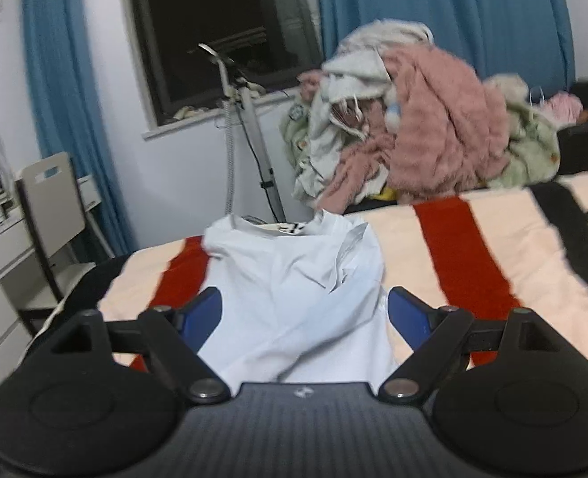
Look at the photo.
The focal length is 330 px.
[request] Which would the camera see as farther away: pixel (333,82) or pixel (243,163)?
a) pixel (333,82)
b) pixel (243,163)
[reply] b
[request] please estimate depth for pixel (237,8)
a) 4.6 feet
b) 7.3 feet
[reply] a
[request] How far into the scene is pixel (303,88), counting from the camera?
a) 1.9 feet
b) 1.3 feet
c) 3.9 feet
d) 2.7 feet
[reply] c
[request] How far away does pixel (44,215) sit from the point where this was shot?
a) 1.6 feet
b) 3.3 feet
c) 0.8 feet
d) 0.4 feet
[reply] b
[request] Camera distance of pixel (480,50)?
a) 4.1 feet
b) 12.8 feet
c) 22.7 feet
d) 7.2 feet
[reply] a
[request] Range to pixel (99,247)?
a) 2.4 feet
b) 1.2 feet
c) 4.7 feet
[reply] c
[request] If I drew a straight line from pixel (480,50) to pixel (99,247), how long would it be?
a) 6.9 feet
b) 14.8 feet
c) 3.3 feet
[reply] a
